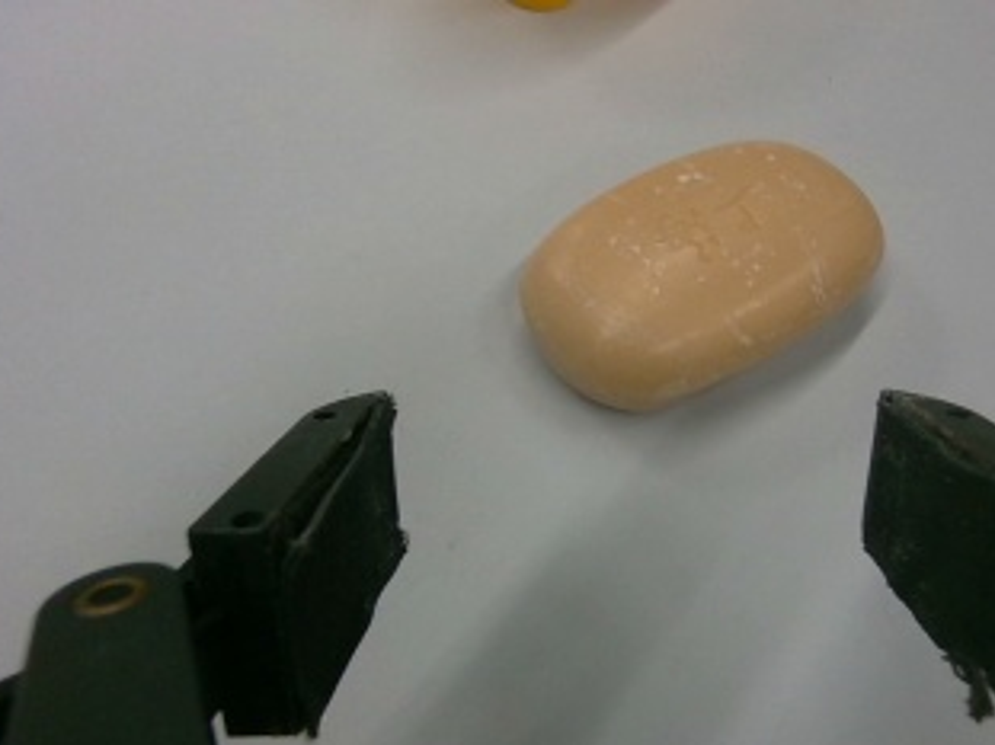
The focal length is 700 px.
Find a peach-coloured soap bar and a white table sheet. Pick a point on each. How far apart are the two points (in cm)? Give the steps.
Peach-coloured soap bar: at (702, 270), depth ≈ 14.9 cm
White table sheet: at (142, 209), depth ≈ 18.8 cm
Gap in the image plane ≈ 14.7 cm
Depth gap = 18.8 - 14.9 = 3.9 cm
Total distance = sqrt(gap in the image plane^2 + depth gap^2) = sqrt(14.7^2 + 3.9^2) = 15.2 cm
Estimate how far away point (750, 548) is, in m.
0.146
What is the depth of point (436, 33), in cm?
23.6
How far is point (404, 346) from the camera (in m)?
0.169
